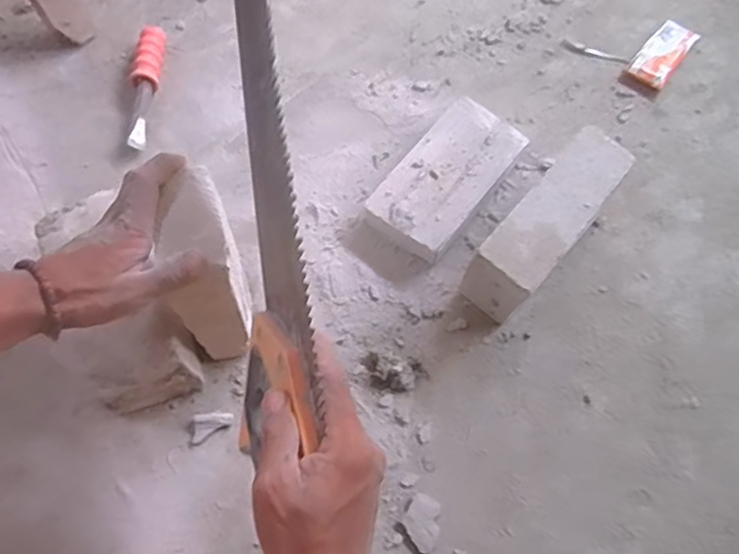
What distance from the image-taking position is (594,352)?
2.051 feet

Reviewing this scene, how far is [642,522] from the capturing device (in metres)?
0.550

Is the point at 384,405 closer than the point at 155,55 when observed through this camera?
Yes

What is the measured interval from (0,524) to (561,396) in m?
0.535

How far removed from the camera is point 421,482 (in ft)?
1.836

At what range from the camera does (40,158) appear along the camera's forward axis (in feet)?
2.345

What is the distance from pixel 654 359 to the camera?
2.040ft

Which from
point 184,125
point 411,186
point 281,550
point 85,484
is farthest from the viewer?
point 184,125

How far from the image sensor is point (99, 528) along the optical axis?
53.9 centimetres

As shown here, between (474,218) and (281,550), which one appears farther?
(474,218)

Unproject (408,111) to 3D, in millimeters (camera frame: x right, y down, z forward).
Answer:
(49, -208, 758)

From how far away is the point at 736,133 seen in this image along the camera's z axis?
76.7 centimetres

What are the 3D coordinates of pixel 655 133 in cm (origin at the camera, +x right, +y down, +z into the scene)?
(36.3, -18.3, 76.4)

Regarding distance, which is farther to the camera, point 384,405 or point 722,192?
point 722,192

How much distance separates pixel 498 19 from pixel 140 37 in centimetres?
48.3

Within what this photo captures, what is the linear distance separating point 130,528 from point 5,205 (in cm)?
39.6

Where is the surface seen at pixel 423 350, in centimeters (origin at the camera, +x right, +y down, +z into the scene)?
(5.6, 7.6, 61.8)

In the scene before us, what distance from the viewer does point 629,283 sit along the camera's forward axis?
2.177 feet

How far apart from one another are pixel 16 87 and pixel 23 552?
55.2cm

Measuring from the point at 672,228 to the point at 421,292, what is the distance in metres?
0.310

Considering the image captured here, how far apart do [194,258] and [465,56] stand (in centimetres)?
54.6

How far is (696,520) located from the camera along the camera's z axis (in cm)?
55.1

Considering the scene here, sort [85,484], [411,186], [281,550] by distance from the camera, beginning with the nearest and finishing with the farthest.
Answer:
[281,550] < [85,484] < [411,186]
